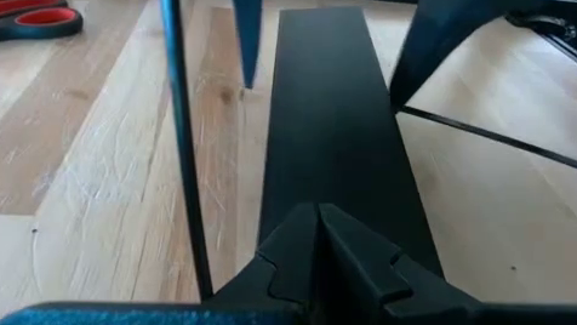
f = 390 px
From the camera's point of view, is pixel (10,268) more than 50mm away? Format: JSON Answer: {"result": true}
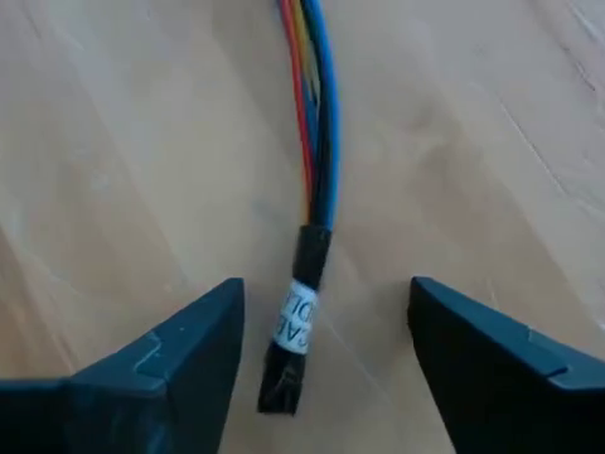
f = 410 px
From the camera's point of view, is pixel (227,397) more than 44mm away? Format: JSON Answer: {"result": true}
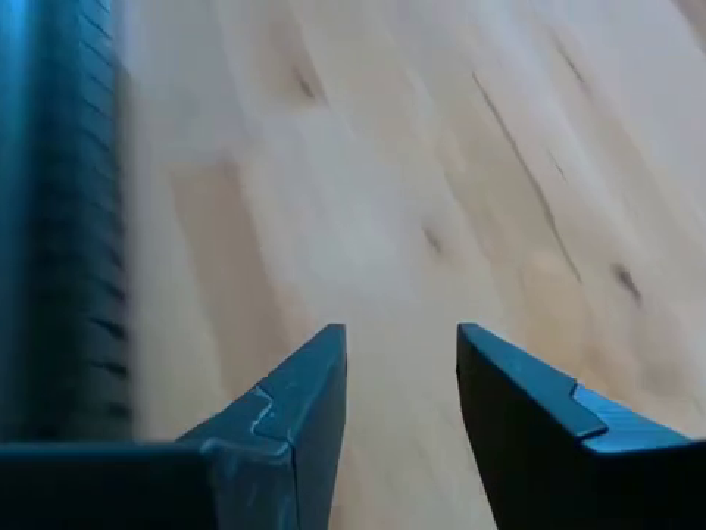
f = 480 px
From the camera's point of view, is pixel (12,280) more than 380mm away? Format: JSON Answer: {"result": false}
